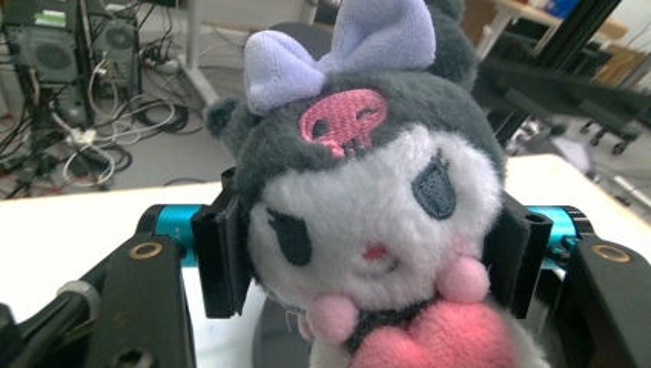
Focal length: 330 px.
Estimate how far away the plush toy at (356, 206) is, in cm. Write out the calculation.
Real size ≈ 5.9 cm
Edge pixels: (247, 236), (502, 168)
Size in the image = √((502 − 247)² + (236 − 168)²) = 264 px
Depth = focal length × real size ÷ size in the image = 330 × 5.9 ÷ 264 = 7.4 cm
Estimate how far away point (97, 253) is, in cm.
23.4
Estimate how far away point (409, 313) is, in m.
0.07
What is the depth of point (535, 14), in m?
1.80
